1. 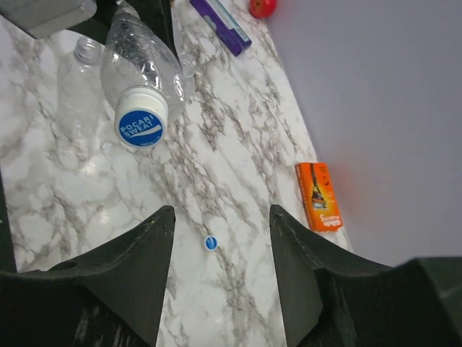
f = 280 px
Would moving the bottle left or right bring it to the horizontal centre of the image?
right
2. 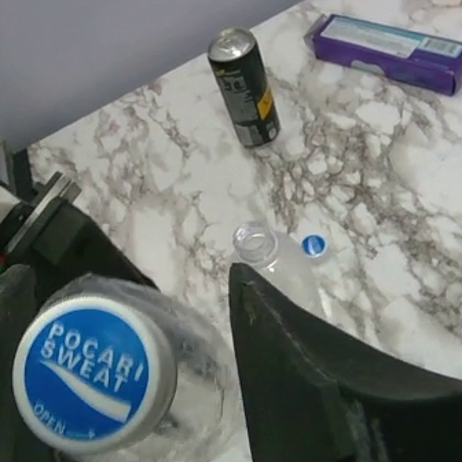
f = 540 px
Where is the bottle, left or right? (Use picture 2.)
left
